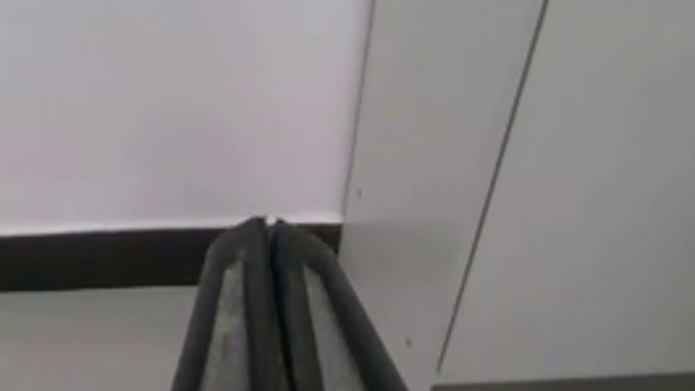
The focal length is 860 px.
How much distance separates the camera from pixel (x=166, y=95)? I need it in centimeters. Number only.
81.2
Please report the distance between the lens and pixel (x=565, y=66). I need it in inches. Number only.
21.6
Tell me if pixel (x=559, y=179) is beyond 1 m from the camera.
Nope
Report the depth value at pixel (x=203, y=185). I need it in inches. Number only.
34.6
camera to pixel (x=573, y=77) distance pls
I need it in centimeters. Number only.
55.3
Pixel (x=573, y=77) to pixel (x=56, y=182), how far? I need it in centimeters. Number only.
51.2
